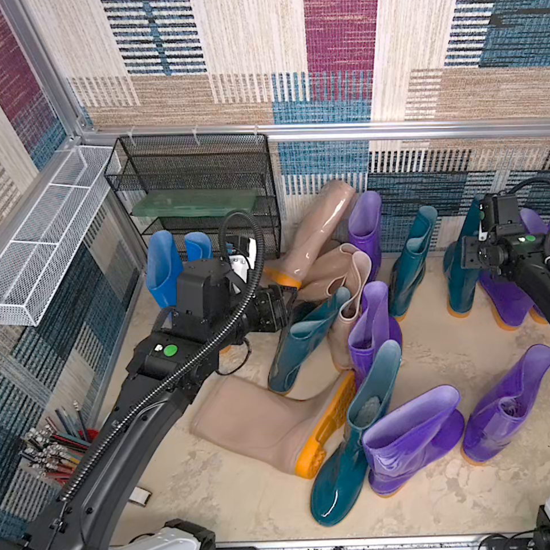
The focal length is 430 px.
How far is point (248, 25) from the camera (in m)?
0.80
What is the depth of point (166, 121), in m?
0.95
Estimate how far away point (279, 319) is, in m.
0.64
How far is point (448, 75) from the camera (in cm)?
88.5
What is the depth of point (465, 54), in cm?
85.3
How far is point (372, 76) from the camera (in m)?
0.88
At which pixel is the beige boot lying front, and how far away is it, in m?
(282, 433), 0.861 m
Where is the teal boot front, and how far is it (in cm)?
(340, 482), 79.2 cm
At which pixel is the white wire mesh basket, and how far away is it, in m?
(17, 289), 0.713 m
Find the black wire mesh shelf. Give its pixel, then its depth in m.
(222, 187), 1.097 m
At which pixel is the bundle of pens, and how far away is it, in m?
(43, 447), 0.727 m
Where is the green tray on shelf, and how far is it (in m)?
(153, 203), 1.005 m
